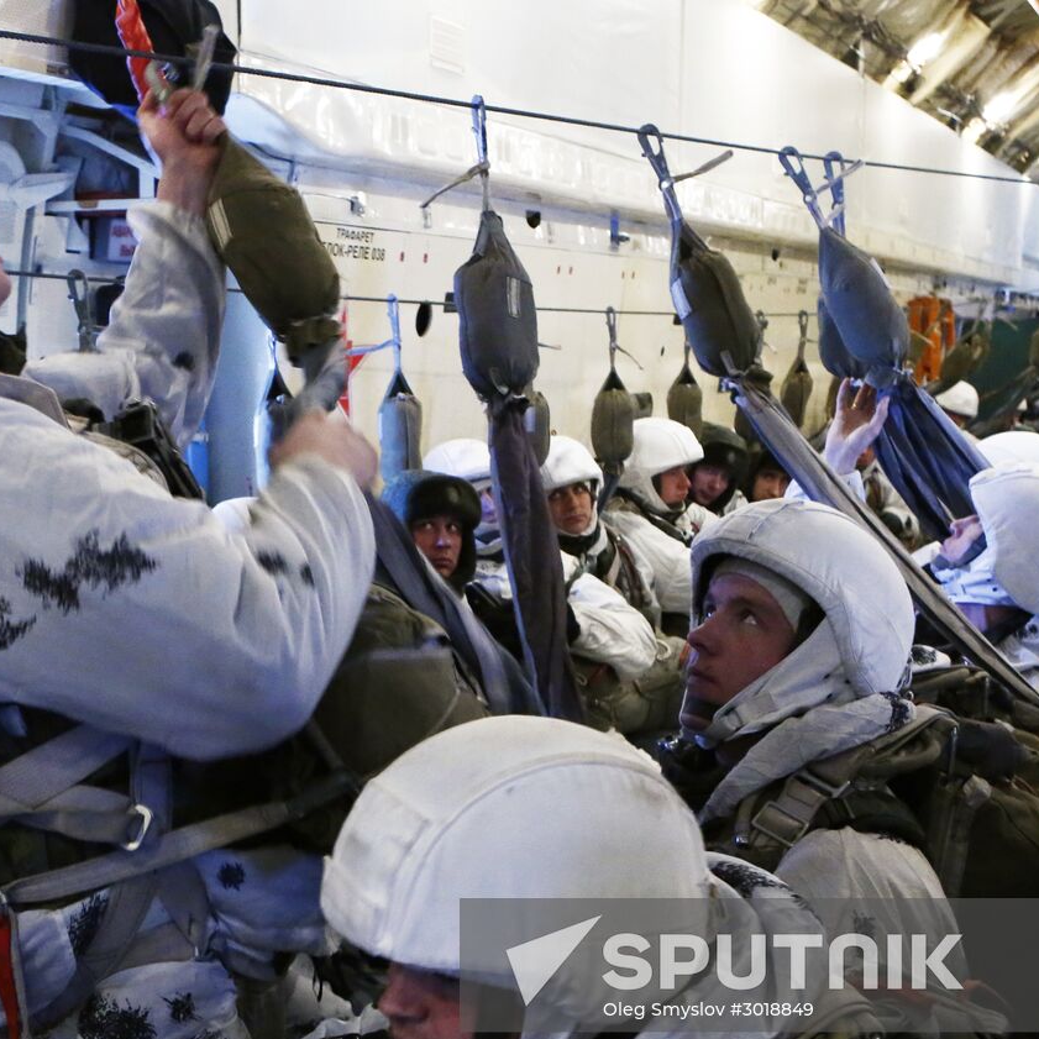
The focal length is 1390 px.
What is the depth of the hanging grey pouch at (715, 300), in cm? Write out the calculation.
Endpoints: (683, 239), (745, 374)
Real size ≈ 28.0 cm
Size in the image = √((745 − 683)² + (374 − 239)²) = 149 px
Distance = focal length × real size / size in the image = 1390 × 28.0 / 149 = 261.2 cm
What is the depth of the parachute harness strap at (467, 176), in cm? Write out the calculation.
Endpoints: (478, 96), (482, 210)
Real size ≈ 18.7 cm
Size in the image = √((482 − 478)² + (210 − 96)²) = 114 px
Distance = focal length × real size / size in the image = 1390 × 18.7 / 114 = 228.0 cm
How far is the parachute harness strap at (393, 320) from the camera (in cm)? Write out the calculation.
Endpoints: (394, 293), (394, 361)
Real size ≈ 20.9 cm
Size in the image = 361 − 293 = 68 px
Distance = focal length × real size / size in the image = 1390 × 20.9 / 68 = 427.2 cm
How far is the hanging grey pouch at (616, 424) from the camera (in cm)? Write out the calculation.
Endpoints: (617, 373), (605, 474)
Real size ≈ 36.9 cm
Size in the image = √((617 − 605)² + (474 − 373)²) = 102 px
Distance = focal length × real size / size in the image = 1390 × 36.9 / 102 = 502.9 cm
